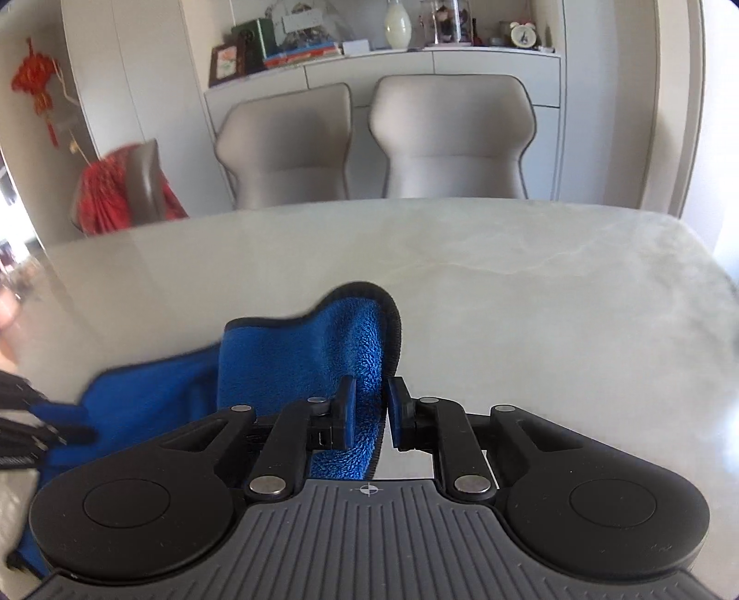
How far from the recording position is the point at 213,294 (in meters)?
0.36

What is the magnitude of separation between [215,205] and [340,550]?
1517 millimetres

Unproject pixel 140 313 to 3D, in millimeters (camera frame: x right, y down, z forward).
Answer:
(-280, 6, 351)

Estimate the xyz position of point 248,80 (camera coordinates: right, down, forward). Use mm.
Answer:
(-427, -786, 947)

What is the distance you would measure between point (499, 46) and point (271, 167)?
853 millimetres

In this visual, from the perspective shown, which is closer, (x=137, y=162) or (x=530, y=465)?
(x=530, y=465)

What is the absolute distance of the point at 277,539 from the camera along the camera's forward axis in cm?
4.3

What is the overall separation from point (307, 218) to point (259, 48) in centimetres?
108.6

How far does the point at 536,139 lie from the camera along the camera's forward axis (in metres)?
0.93

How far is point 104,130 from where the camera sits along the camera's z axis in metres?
1.10

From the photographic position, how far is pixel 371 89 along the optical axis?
93.2 cm

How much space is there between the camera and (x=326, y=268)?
1.179 ft

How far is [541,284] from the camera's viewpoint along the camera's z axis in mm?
297

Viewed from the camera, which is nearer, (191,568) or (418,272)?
(191,568)

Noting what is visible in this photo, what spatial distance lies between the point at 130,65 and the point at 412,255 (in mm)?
1507

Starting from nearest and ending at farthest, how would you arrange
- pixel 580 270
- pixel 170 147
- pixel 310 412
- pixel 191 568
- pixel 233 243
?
1. pixel 191 568
2. pixel 310 412
3. pixel 580 270
4. pixel 233 243
5. pixel 170 147

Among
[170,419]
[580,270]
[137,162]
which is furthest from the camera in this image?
[137,162]

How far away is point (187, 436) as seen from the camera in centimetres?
7.3

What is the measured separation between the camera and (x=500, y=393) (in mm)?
222

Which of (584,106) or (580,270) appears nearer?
(580,270)

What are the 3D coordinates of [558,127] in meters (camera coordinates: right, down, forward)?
(0.596, -0.579, 0.879)

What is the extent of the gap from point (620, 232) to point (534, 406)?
0.29 m

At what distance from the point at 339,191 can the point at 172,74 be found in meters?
0.89
